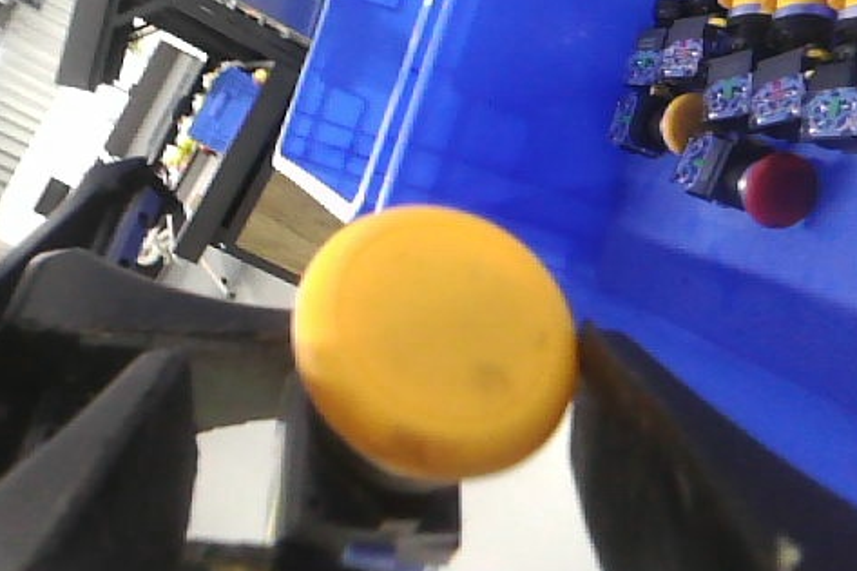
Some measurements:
how far to strafe and how far to raise or lower to aim at the yellow button at (435,350)
=> Right 0.7 centimeters; up 1.1 centimeters
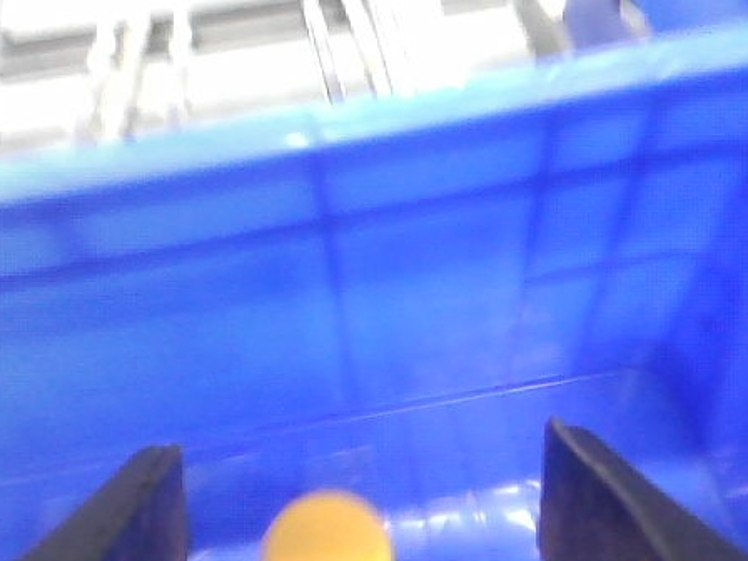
how far to strafe and how far to raise or lower to aim at the yellow button at (326,551)
(A) left 0.8 centimeters; down 8.9 centimeters
(B) left 0.8 centimeters; up 8.9 centimeters
=> A
